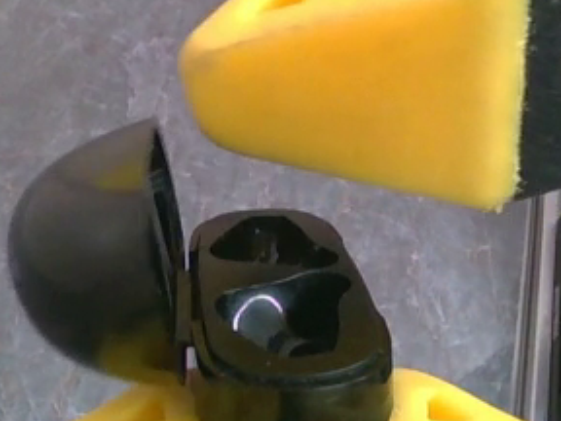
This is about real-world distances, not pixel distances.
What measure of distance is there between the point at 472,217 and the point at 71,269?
488 millimetres

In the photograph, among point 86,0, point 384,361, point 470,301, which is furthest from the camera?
point 86,0

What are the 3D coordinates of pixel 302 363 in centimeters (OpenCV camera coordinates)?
(0.2, 1.4, 7.3)

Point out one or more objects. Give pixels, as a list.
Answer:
- black charging case (285, 349)

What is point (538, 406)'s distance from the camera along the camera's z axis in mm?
440

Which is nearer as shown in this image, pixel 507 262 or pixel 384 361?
pixel 384 361

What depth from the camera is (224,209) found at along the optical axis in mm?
477

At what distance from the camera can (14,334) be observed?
1.262 ft

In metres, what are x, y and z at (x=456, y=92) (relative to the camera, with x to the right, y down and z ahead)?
(0.018, -0.012, 0.078)

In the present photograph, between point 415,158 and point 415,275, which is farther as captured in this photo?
point 415,275

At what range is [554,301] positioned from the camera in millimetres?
497

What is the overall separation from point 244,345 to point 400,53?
3.3 centimetres

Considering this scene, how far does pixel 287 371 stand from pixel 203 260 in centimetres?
2.2

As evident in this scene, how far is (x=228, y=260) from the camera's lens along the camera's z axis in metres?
0.09

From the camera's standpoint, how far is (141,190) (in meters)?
0.07

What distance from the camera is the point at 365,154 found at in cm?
8.8

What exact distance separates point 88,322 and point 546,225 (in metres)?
0.52

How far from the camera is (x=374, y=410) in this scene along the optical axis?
75 mm
